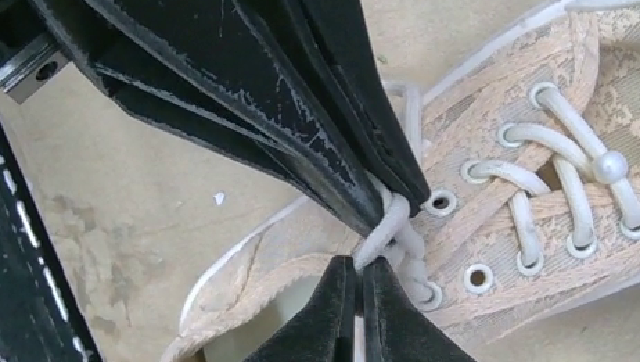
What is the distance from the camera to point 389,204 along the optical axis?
143 millimetres

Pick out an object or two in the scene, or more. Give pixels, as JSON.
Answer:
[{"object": "lace", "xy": [385, 235]}]

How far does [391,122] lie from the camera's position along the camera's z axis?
0.437ft

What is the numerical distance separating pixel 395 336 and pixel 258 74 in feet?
0.170

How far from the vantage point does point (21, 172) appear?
0.320m

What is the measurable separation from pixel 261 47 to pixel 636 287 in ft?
0.567

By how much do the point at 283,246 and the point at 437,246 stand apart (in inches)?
1.99

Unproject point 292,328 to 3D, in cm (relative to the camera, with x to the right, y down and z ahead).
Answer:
(-0.4, 2.4, 9.8)

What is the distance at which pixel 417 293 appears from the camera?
0.555ft

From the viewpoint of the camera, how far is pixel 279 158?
0.152 m

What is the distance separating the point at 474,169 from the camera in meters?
0.172

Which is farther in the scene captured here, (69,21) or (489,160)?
(489,160)

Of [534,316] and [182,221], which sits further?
[182,221]

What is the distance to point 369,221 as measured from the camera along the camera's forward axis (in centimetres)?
14.2

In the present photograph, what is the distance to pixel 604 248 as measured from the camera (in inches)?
6.56

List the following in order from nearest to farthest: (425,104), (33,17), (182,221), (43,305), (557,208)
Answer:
(33,17) < (557,208) < (425,104) < (182,221) < (43,305)

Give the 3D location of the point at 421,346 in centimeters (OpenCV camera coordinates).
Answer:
(1.5, 2.5, 8.8)

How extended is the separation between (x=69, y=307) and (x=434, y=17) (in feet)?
0.730
